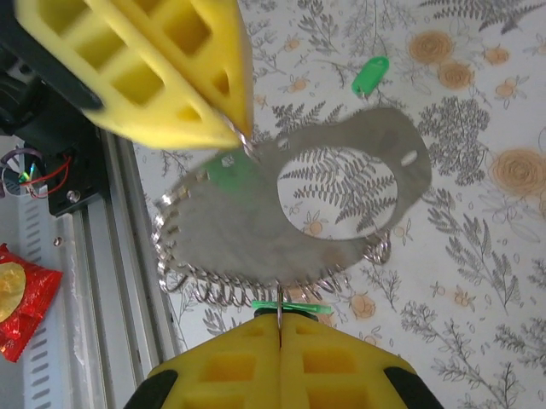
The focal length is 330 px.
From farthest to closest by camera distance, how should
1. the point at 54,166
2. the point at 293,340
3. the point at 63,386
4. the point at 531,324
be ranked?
the point at 54,166
the point at 63,386
the point at 531,324
the point at 293,340

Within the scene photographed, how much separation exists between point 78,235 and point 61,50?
1.040ft

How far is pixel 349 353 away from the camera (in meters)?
0.069

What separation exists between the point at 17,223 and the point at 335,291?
0.365m

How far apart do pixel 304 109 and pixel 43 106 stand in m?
0.258

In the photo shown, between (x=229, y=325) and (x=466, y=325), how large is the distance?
0.178 m

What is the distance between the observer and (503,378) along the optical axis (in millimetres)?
214

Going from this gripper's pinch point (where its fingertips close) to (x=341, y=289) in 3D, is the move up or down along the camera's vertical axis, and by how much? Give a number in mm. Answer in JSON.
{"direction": "down", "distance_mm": 31}

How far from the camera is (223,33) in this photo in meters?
0.086

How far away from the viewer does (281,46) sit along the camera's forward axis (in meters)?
0.370

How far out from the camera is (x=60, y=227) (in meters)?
0.356

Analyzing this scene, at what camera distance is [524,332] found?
0.220m

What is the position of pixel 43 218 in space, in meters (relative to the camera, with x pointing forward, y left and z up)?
(0.368, 0.260, -0.016)

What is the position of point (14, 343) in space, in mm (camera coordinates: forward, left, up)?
(302, 240, -128)

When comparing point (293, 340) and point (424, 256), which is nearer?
point (293, 340)

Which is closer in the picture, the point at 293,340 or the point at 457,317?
the point at 293,340

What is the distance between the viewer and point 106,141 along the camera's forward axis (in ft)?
1.266

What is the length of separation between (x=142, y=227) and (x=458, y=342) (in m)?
0.290

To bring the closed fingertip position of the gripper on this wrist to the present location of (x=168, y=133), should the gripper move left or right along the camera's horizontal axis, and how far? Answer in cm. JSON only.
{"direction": "left", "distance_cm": 3.0}

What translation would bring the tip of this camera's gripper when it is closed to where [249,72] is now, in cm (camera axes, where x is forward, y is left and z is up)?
(0.4, 0.9, 7.4)

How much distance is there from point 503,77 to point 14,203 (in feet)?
1.741

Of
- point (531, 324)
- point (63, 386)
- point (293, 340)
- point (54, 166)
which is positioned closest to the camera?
point (293, 340)

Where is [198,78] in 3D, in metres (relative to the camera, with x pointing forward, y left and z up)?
(0.087, 0.020, 0.033)

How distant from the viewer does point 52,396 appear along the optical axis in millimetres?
291

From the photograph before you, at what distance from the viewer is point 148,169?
0.355 metres

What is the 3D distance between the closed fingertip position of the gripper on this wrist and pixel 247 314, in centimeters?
19.0

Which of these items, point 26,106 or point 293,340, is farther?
point 26,106
